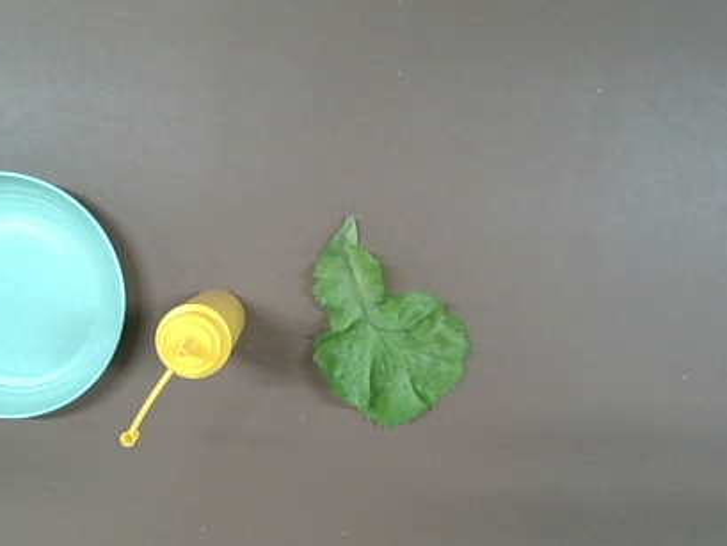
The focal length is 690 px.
What depth does the camera see the surface at (x=710, y=523) at? Answer in cm. Just the number.
59.5
Find out if the surface at (x=269, y=425) is farther than 110 cm from the camera
no
Range to the surface at (x=603, y=429)? Answer in cm. Just the number.
58.5
What distance separates the surface at (x=413, y=429) from the camera? Answer in cm. Just the number.
57.8
Report the depth value at the surface at (x=601, y=45). Answer in cm. Just the number.
56.4
Depth reading at the surface at (x=304, y=130)? Answer in cm. Just the number.
55.7
Checking: how far is the surface at (x=144, y=40) from my camera right now? Answer in cm. Just the number.
54.7
